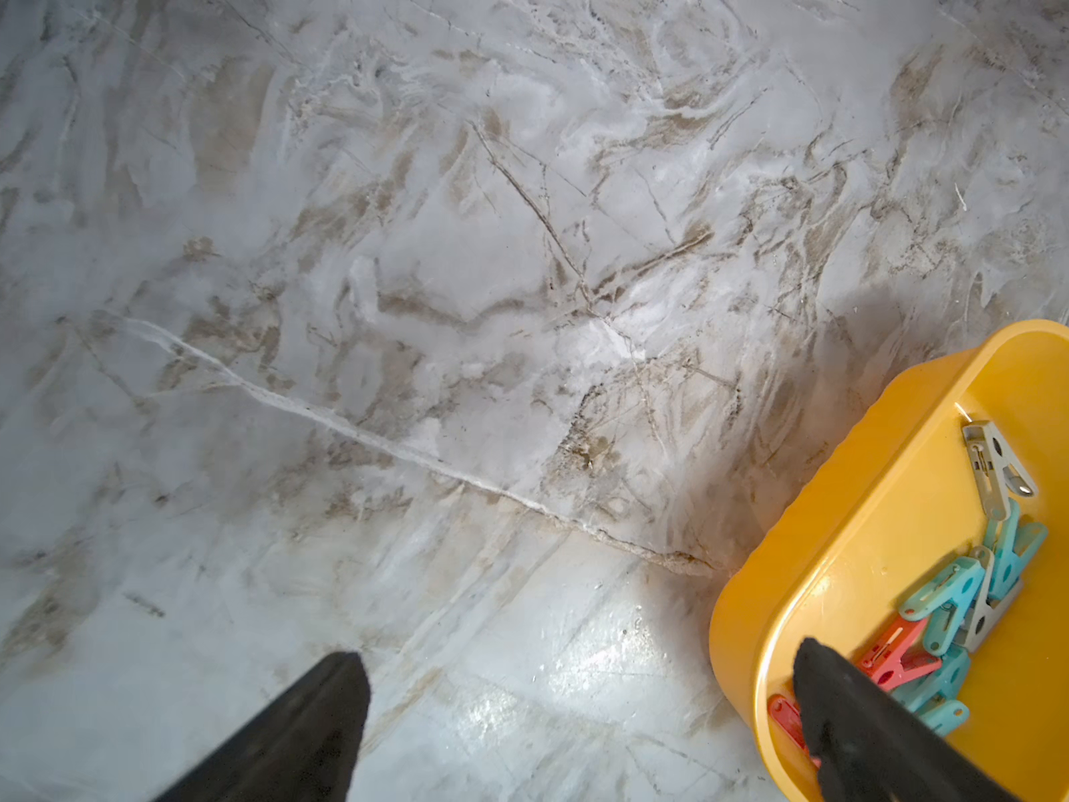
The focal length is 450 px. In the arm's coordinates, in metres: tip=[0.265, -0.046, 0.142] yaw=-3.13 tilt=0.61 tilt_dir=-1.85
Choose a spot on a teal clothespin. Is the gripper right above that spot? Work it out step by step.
Teal clothespin: pixel (1013, 541)
Where the gripper would land: (530, 552)
Error right in the image: about 0.297 m
Error up in the image: about -0.004 m
Image right, in the arm's axes = (cos(yaw), sin(yaw)) = (cos(-3.13), sin(-3.13)) = (-1.000, -0.012)
Image up, in the arm's axes = (-sin(yaw), cos(yaw)) = (0.012, -1.000)
Move = error right * image right + error up * image up = 0.297 * (-1.000, -0.012) + (-0.004) * (0.012, -1.000) = (-0.297, 0.000) m
Target = tip + move = (0.265, -0.046) + (-0.297, 0.000) = (-0.032, -0.046) m
Length of the move = sqrt((-0.297)^2 + 0.000^2) = 0.297 m
Lined up (within 0.02 m)? 0.297 >= 0.02, so no
